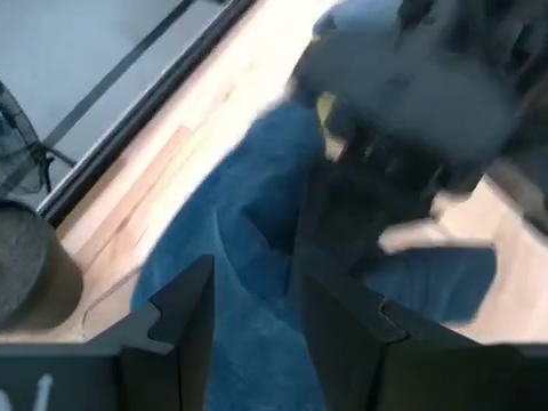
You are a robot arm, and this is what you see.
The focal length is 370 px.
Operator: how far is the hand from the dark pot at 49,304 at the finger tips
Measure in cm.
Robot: ~26.8 cm.
